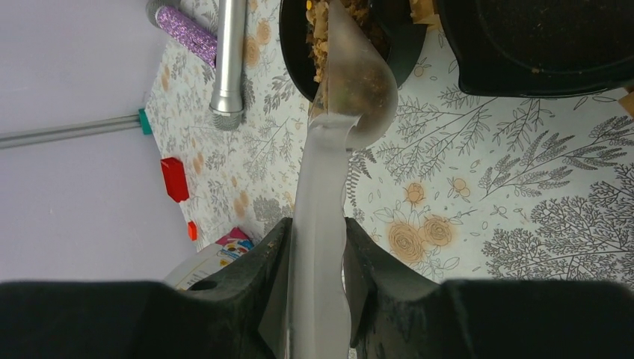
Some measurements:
What's nearer the camera in this picture, the translucent scoop @ (x=322, y=172) or pixel (x=450, y=54)?
Options: the translucent scoop @ (x=322, y=172) | pixel (x=450, y=54)
Answer:
the translucent scoop @ (x=322, y=172)
What's nearer the camera in this picture, pixel (x=591, y=145) or pixel (x=22, y=111)?
Options: pixel (x=591, y=145) | pixel (x=22, y=111)
Answer:
pixel (x=591, y=145)
What's nearer the camera in this picture, pixel (x=63, y=72) or pixel (x=329, y=180)?
Options: pixel (x=63, y=72) | pixel (x=329, y=180)
Answer:
pixel (x=329, y=180)
What's nearer the camera in this picture, pixel (x=67, y=28) or pixel (x=443, y=46)?
Options: pixel (x=443, y=46) | pixel (x=67, y=28)
Answer:
pixel (x=443, y=46)
